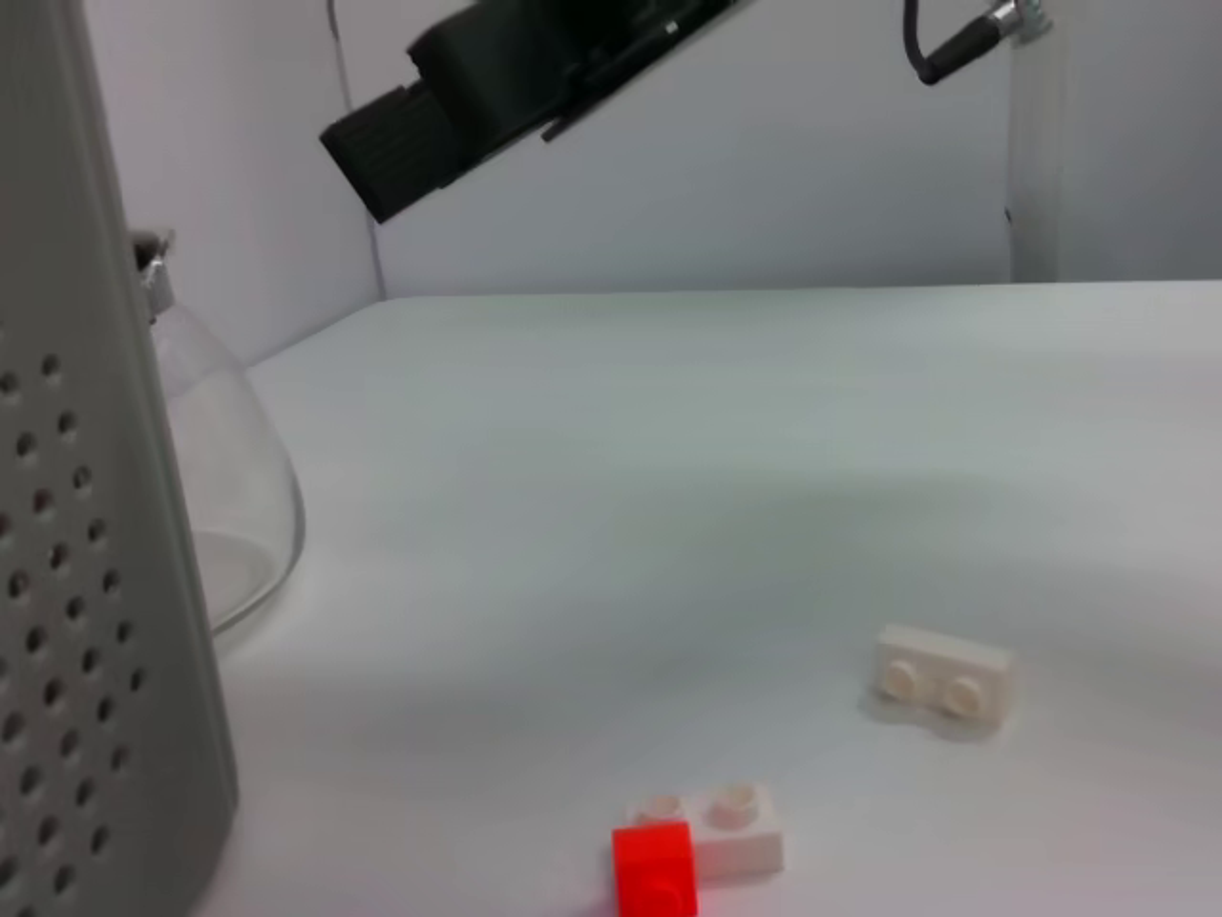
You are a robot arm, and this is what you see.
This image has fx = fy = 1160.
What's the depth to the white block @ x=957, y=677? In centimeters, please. 28 centimeters
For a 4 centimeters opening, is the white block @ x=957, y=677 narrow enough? Yes
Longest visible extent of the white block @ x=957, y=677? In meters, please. 0.03 meters
